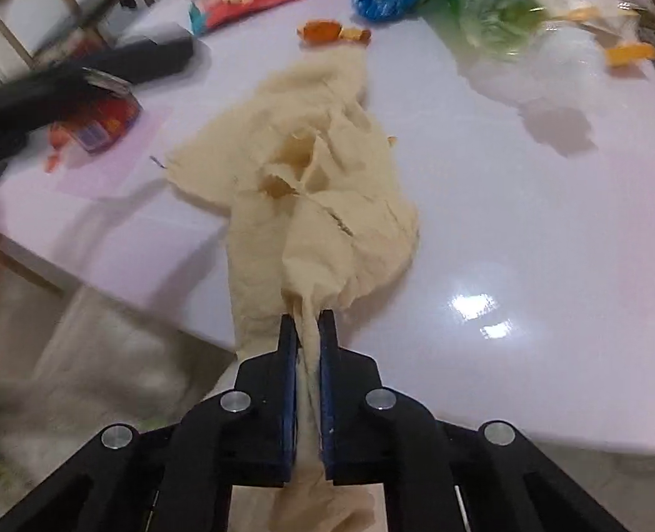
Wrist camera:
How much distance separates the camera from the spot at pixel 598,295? About 5.2 in
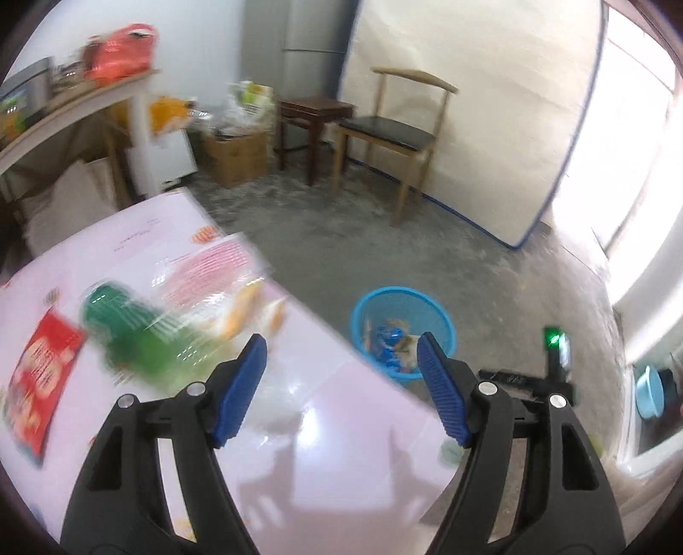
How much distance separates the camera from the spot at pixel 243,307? About 8.9 in
